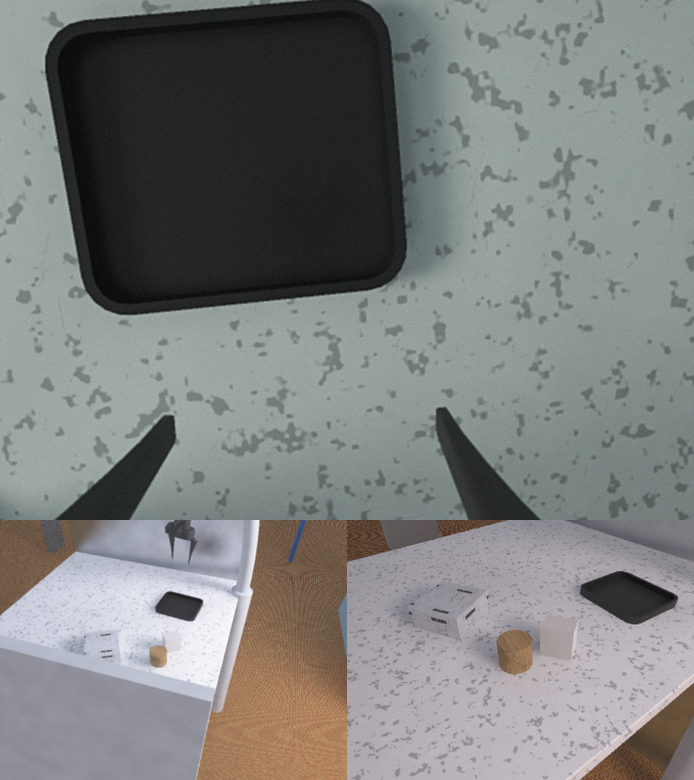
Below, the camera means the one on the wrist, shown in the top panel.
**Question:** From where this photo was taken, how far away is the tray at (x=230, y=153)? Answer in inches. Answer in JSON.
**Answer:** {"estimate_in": 11.2}

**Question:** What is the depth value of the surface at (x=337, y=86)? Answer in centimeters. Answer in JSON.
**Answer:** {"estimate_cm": 28.1}

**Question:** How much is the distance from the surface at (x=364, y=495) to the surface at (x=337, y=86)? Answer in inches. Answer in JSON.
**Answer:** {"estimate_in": 9.1}

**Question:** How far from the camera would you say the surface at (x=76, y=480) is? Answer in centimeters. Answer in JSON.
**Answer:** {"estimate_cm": 31.1}

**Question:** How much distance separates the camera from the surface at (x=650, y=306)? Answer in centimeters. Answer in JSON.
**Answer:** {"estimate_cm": 31.2}

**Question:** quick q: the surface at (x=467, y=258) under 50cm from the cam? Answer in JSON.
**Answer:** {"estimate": true}

